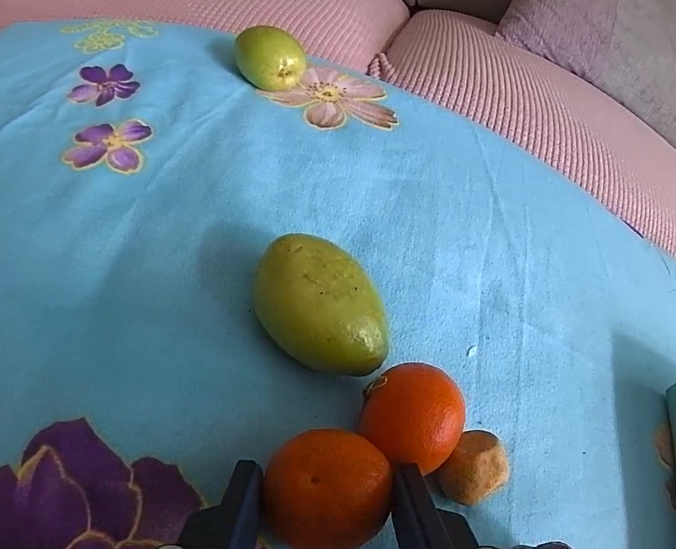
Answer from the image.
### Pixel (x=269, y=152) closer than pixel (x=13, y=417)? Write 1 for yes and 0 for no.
0

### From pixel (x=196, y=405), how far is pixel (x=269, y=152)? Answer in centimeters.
13.1

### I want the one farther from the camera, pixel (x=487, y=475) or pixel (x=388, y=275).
pixel (x=388, y=275)

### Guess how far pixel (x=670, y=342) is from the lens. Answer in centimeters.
23.2

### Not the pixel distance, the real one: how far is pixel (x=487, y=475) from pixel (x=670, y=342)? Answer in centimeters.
20.9

